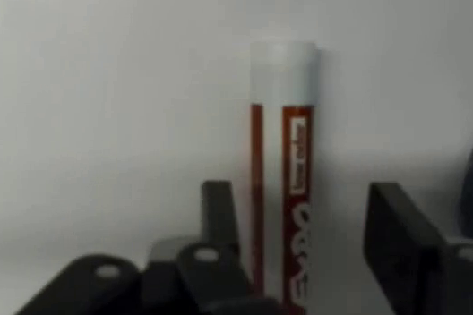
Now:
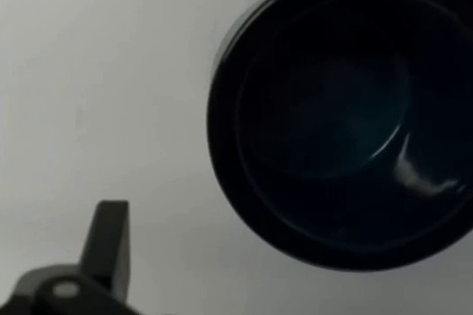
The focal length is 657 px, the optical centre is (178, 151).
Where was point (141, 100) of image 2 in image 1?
hidden
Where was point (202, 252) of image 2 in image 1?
out of view
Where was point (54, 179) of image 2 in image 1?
out of view
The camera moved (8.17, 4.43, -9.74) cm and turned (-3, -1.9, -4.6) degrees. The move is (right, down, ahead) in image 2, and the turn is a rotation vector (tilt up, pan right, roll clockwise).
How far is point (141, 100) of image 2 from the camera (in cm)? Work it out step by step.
Match in image 1: hidden, so can't triangulate
Depth ≈ 30.3 cm
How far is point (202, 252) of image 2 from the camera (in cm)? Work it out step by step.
Match in image 1: out of view, so can't triangulate
Depth ≈ 32.0 cm
